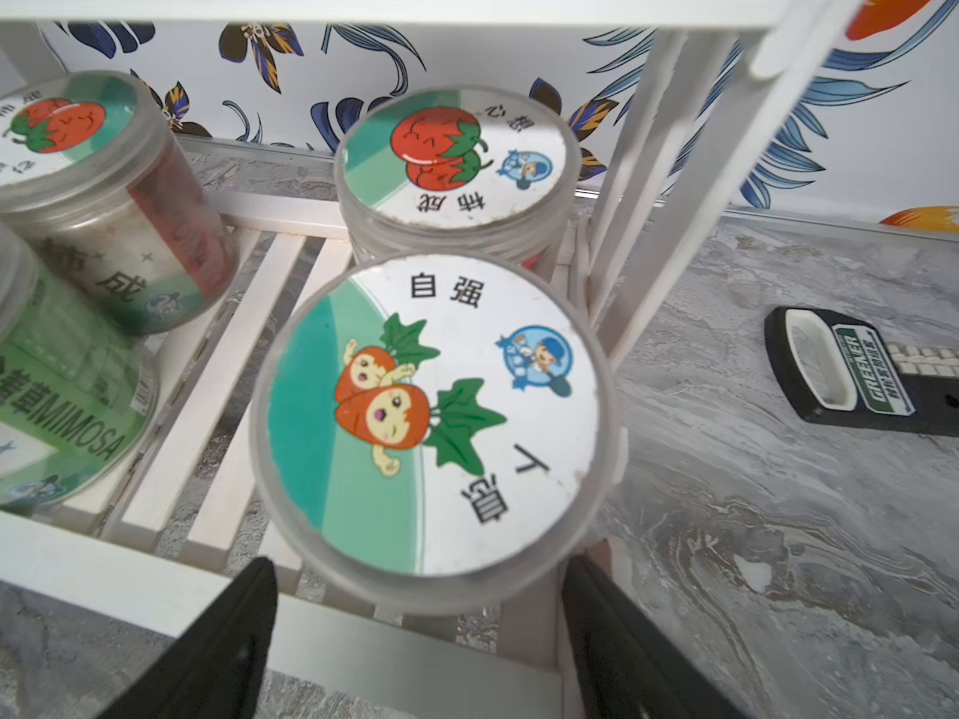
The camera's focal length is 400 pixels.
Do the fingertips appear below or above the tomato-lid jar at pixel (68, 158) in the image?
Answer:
below
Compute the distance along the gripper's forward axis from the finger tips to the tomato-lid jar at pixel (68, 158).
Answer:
~101 mm
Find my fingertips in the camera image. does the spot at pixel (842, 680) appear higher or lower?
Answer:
lower
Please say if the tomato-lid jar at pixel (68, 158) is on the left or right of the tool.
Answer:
left
